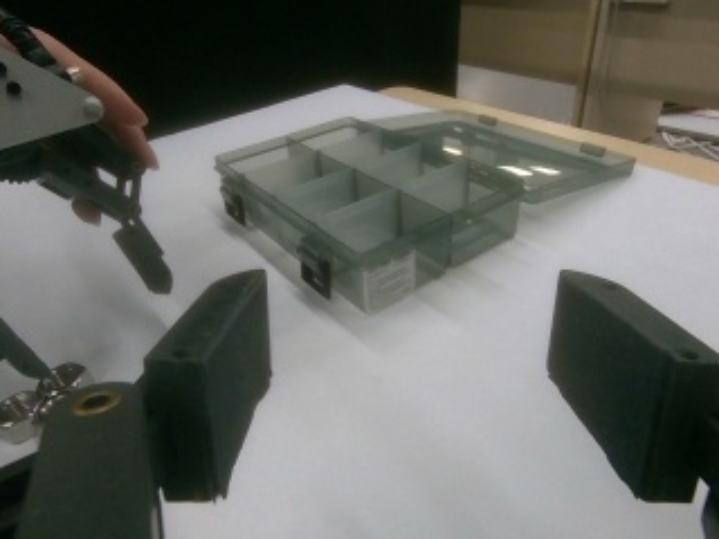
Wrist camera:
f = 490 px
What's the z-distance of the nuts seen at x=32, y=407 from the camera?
8.8 in
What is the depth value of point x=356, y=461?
7.9 in
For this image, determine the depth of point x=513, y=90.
74.7 in
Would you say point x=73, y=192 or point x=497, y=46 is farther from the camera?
point x=497, y=46
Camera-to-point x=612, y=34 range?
58.4 in
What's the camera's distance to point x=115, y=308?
11.7 in
